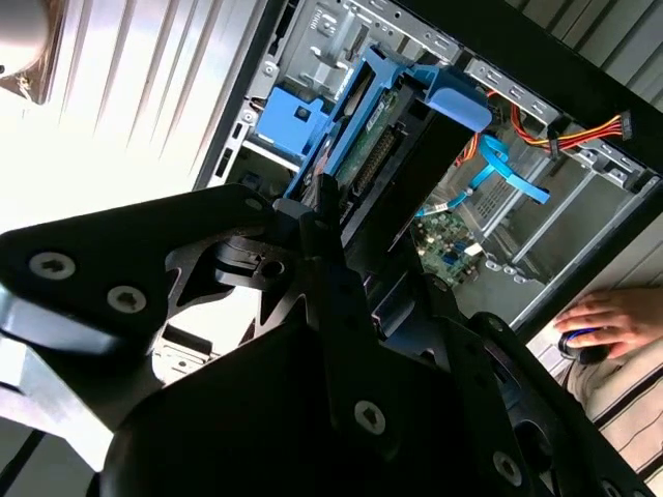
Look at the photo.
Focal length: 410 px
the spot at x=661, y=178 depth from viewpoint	0.334 m
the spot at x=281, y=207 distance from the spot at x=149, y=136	0.432 m
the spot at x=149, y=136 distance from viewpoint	0.489 m
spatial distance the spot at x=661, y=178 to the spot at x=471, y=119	0.316 m
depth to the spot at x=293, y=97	0.302 m
